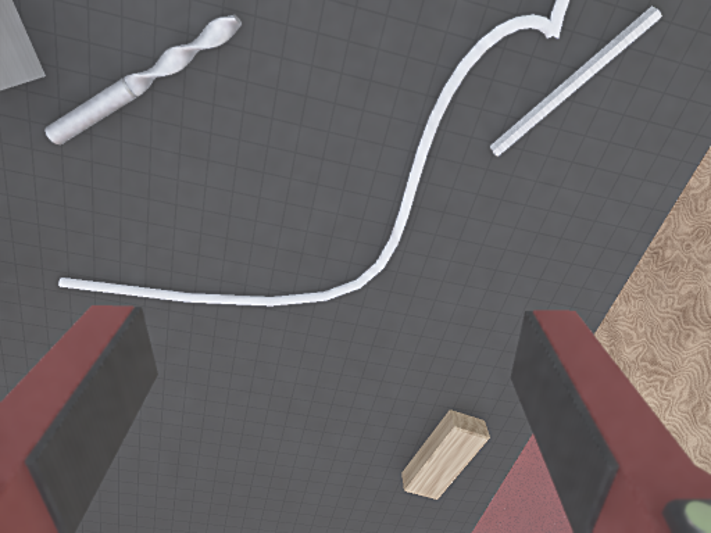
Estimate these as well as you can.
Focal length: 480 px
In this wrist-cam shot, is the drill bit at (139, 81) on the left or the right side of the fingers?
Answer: left
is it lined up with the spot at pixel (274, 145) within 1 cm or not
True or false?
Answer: false
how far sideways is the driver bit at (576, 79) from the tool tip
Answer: right 9.1 cm
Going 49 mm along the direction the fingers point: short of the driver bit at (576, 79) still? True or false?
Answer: true
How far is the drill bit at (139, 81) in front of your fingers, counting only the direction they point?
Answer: 10.2 cm
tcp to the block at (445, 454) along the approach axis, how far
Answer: 10.2 cm
